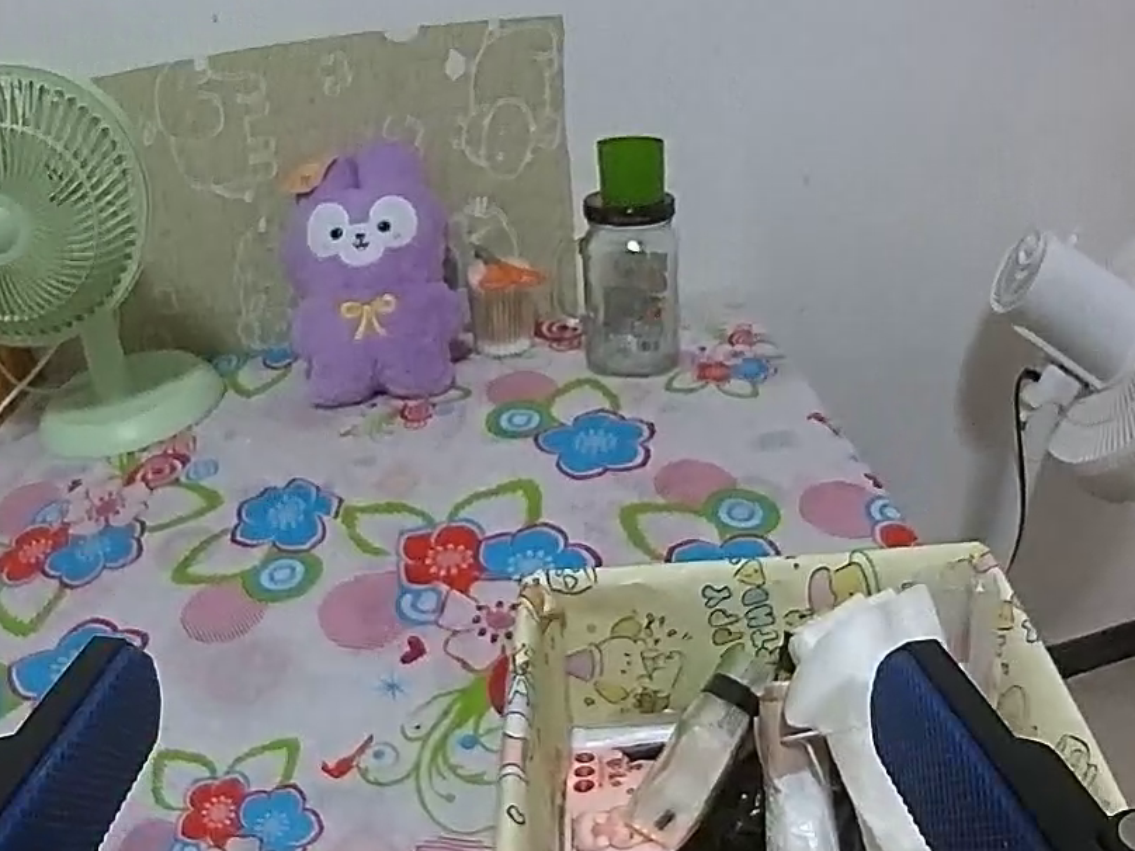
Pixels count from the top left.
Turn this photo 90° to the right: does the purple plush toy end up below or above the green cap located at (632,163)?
above
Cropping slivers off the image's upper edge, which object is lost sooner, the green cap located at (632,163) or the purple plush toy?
the green cap
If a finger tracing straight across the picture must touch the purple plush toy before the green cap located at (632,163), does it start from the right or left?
left
